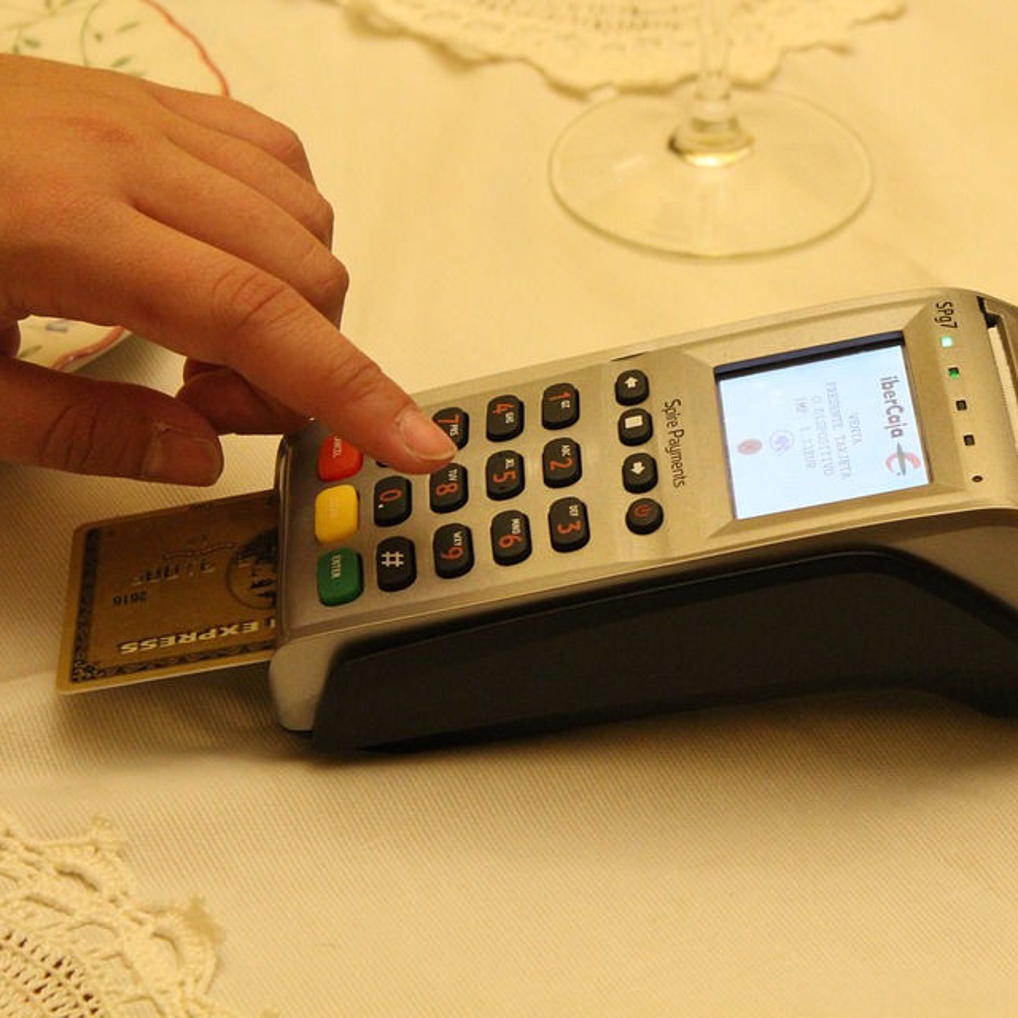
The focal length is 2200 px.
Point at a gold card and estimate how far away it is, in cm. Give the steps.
Position in the image: (170, 594)
Edges: (58, 660), (277, 540)
Size in pixels = sqrt((277 - 58)^2 + (660 - 540)^2) = 250 px
Actual size: about 4.8 cm
Distance from the camera = focal length * actual size / size in pixels = 2200 * 4.8 / 250 = 42.2 cm
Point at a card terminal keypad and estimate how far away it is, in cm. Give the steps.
Position in the image: (482, 493)
Edges: (320, 551), (654, 430)
Size in pixels = sqrt((654 - 320)^2 + (551 - 430)^2) = 355 px
Actual size: about 6.8 cm
Distance from the camera = focal length * actual size / size in pixels = 2200 * 6.8 / 355 = 42.1 cm
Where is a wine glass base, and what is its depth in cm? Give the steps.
Position in the image: (711, 198)
Edges: (549, 172), (870, 182)
Size in pixels = sqrt((870 - 549)^2 + (182 - 172)^2) = 321 px
Actual size: about 8.1 cm
Distance from the camera = focal length * actual size / size in pixels = 2200 * 8.1 / 321 = 55.5 cm
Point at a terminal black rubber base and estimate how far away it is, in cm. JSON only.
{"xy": [726, 659], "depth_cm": 40.8}
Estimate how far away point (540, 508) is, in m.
0.418
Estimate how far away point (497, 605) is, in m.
0.402
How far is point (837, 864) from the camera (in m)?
0.407
